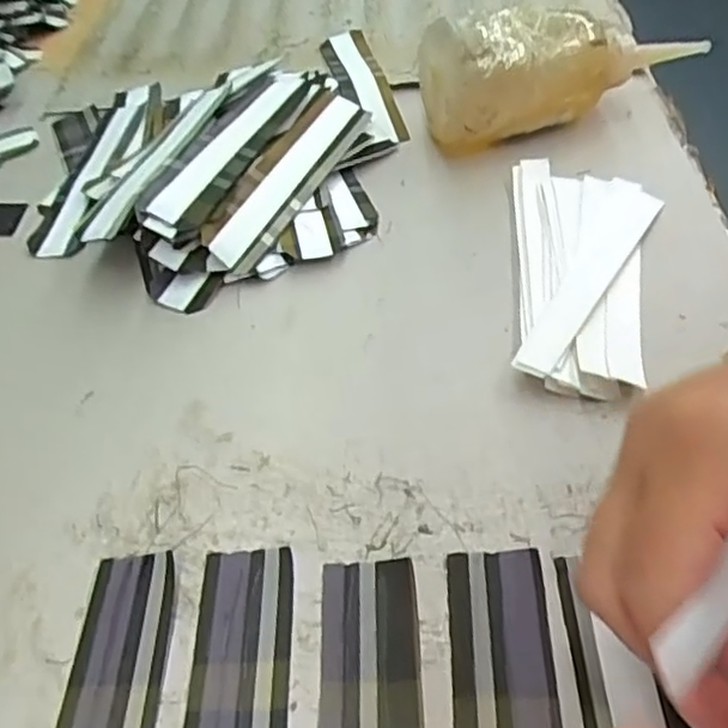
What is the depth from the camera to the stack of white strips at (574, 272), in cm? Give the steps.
Edges: (589, 175), (568, 395)
Physical size parallel to the image plane ≈ 10.2 cm
Apparent size = √((589 - 568)² + (395 - 175)²) = 221 px
Focal length ≈ 730 px
Depth = focal length · physical size / apparent size = 730 · 10.2 / 221 = 33.7 cm
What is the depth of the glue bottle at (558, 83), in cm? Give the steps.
Edges: (422, 98), (710, 41)
Physical size parallel to the image plane ≈ 17.0 cm
Apparent size = √((710 - 422)² + (98 - 41)²) = 294 px
Depth = focal length · physical size / apparent size = 730 · 17.0 / 294 = 42.2 cm
